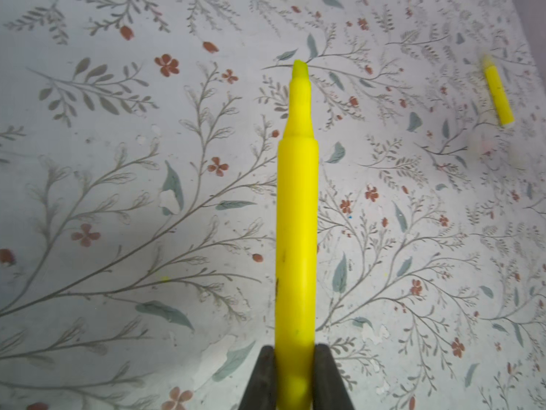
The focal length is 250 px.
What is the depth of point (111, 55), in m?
0.167
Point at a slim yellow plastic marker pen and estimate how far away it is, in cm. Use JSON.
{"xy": [297, 179], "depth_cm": 8.6}
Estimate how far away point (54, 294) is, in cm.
12.9
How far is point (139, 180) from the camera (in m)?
0.158
